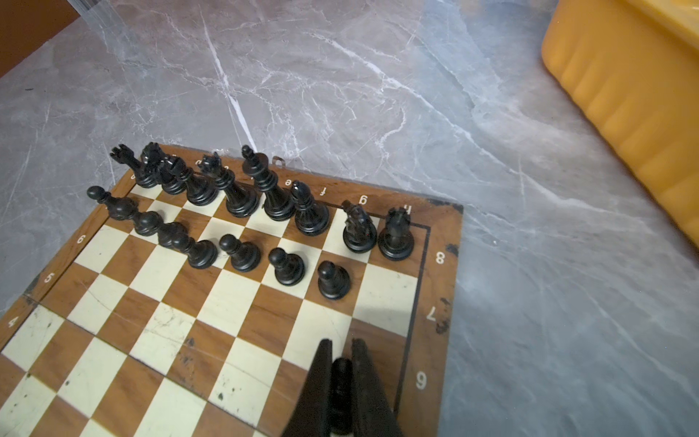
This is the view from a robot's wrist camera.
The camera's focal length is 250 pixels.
Query: Is it false that the toppled black pawn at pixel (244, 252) sits left of the photo's centre?
Result: No.
Query: If the two vertical halves of the frame changed places, would the toppled black pawn be found to the right of the centre line?
Result: Yes.
